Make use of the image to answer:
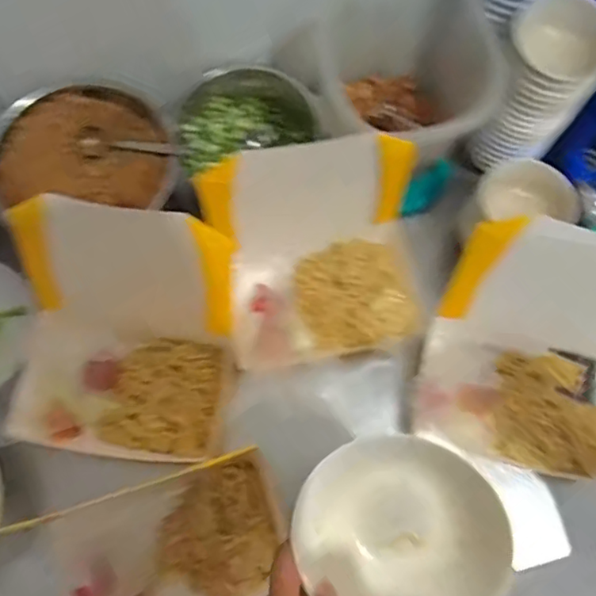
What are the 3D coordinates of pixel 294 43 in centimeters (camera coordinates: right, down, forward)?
(-0.4, -28.7, 65.6)

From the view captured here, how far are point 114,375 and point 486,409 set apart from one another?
395 millimetres

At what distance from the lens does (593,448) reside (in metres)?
0.591

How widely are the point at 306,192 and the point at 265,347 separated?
176 millimetres

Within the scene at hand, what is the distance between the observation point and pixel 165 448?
60.1 centimetres

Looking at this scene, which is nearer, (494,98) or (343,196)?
(494,98)

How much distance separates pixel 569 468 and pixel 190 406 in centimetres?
39.9

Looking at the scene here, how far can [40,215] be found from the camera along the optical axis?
51.3 centimetres

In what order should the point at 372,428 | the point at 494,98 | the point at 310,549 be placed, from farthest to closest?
the point at 372,428 > the point at 494,98 > the point at 310,549

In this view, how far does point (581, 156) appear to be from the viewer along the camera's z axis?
664 mm

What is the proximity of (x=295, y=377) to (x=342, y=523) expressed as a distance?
183 mm

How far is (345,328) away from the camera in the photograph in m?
0.642

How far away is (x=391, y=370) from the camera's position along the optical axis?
0.644 m

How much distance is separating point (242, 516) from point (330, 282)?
26.1cm

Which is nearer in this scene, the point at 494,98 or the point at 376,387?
the point at 494,98

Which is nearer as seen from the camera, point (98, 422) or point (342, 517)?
point (342, 517)

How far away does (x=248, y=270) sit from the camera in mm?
663

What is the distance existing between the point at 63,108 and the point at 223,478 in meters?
0.422

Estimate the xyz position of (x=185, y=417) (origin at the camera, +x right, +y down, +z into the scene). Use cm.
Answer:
(-11.7, 12.4, 60.3)

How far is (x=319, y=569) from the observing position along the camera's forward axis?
0.432 meters

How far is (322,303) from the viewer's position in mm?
646

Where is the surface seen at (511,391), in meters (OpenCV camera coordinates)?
(0.228, 0.100, 0.619)

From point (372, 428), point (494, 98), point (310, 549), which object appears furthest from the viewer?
point (372, 428)
